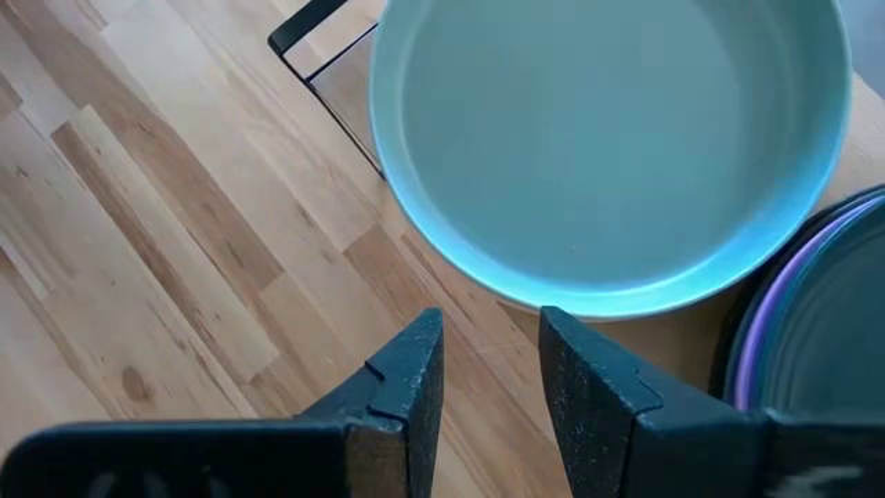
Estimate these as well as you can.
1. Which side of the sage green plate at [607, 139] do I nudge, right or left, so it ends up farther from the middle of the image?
left
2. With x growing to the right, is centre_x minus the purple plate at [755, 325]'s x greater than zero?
no
